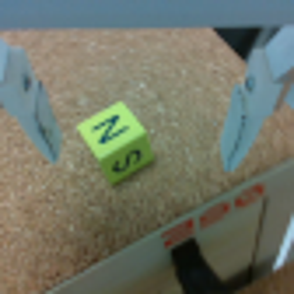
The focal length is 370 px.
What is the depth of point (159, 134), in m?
0.264
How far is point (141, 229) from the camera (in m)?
0.226
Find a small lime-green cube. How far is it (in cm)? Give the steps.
Location: (120, 145)
Opposite edges: (102, 114), (134, 168)
Apparent span = sqrt((134 - 102)**2 + (168 - 114)**2) = 63 px
True span ~ 4.1 cm
Distance = focal length * true span / apparent span = 370 * 4.1 / 63 = 24.1 cm
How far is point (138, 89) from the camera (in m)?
0.293
